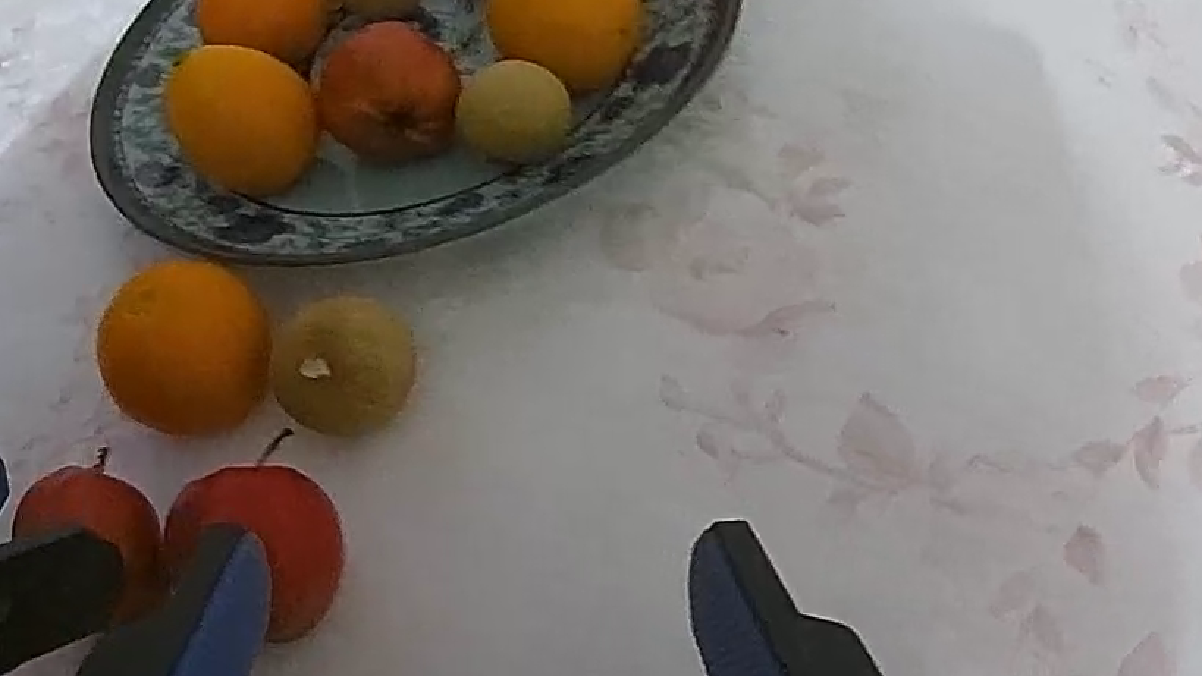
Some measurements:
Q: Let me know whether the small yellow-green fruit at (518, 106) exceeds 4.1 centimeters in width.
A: No.
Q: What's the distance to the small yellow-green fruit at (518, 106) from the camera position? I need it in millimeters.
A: Approx. 186 millimeters.
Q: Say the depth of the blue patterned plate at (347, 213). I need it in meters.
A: Approx. 0.203 meters.
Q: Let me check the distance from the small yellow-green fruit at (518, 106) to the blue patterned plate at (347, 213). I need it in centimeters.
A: Approx. 4.7 centimeters.
